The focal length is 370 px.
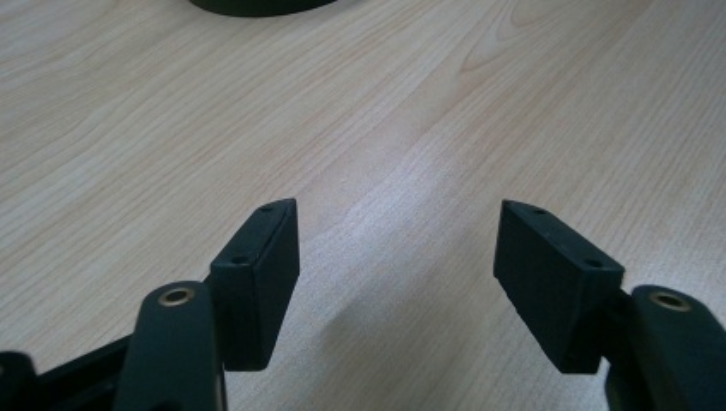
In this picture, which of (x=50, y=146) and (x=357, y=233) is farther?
(x=50, y=146)

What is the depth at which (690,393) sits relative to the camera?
47mm

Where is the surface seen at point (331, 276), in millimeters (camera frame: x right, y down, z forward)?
(-11, 25, 130)

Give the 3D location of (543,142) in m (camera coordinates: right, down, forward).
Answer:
(0.075, -0.026, 0.153)

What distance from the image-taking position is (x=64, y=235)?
148mm

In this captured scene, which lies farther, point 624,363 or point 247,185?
point 247,185

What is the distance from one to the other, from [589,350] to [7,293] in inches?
7.36

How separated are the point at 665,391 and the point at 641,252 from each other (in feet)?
0.304

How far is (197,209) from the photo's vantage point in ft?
0.492

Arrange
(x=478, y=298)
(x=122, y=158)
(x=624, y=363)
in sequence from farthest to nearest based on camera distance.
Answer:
(x=122, y=158), (x=478, y=298), (x=624, y=363)

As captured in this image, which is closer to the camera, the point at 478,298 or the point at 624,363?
the point at 624,363

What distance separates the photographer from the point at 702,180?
0.451 feet

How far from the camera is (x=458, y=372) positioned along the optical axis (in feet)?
0.362

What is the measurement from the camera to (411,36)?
199 mm

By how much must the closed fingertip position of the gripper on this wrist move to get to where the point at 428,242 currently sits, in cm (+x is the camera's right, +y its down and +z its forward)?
(1.4, 0.6, 2.0)

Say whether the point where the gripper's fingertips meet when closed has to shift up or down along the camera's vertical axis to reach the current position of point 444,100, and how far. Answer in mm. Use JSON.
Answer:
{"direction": "up", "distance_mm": 56}

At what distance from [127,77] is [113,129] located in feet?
0.129

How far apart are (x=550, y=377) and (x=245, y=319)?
90 mm

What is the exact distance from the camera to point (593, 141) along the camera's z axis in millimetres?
151

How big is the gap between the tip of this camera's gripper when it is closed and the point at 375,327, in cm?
3.3

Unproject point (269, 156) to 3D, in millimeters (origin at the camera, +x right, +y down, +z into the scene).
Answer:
(-41, -21, 162)

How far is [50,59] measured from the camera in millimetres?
215

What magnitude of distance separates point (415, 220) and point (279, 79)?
106 millimetres

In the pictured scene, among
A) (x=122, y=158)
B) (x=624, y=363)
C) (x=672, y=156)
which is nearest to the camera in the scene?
(x=624, y=363)

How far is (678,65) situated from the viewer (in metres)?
0.170

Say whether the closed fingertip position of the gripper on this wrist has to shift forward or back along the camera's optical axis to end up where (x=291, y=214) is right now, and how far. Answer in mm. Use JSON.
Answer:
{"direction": "back", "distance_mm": 19}

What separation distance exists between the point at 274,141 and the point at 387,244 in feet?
0.236
